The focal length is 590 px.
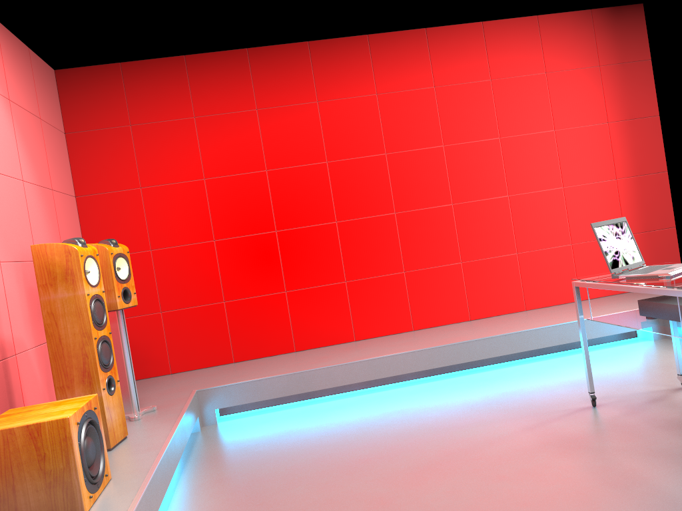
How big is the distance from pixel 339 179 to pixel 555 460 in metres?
2.92

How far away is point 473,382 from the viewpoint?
4.00 m

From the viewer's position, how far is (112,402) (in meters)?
2.94

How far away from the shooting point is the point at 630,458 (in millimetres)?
2447

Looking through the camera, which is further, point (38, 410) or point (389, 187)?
point (389, 187)

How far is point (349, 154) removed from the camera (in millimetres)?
4878

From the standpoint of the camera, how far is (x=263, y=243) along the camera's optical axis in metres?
4.79

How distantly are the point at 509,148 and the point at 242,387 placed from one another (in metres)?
2.97

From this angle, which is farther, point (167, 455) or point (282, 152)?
point (282, 152)

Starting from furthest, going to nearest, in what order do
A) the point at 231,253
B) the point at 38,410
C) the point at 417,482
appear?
the point at 231,253
the point at 417,482
the point at 38,410

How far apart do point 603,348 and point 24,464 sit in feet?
12.5

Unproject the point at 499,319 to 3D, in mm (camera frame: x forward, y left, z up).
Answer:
(4839, -1302, -527)

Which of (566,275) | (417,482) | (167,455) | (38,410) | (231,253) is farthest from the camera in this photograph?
(566,275)

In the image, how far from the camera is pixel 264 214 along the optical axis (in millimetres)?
4792

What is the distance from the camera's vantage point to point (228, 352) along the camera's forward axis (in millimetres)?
4754

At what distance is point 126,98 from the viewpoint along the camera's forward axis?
15.3 feet

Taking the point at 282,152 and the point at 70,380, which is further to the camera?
the point at 282,152

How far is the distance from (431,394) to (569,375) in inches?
34.9

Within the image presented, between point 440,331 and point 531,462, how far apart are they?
2169 mm

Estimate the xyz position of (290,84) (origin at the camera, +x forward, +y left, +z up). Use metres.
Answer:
(4.82, 0.42, 1.39)

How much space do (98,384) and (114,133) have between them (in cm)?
248

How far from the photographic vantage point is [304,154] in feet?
15.8

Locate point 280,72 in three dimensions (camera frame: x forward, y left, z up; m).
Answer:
(4.81, 0.50, 1.49)
